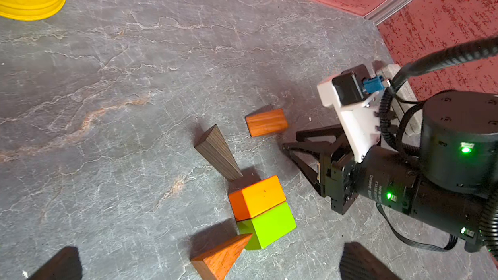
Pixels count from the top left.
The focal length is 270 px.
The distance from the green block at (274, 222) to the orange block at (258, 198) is 0.031 m.
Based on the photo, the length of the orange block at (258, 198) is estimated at 0.065 m.
